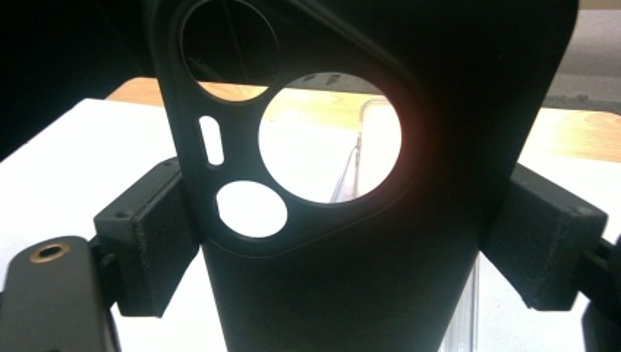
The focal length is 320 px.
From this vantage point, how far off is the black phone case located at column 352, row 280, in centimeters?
8.8 centimeters from the camera.
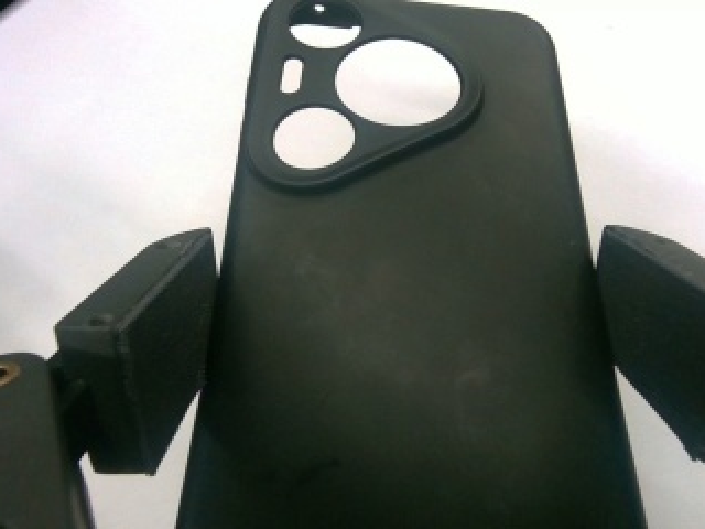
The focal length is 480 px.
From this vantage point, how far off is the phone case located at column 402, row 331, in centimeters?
8.6 centimeters from the camera.
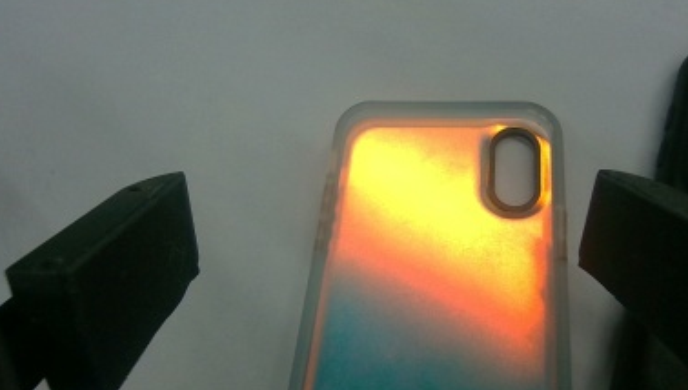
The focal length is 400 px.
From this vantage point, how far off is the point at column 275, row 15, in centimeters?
17.9 centimeters from the camera.
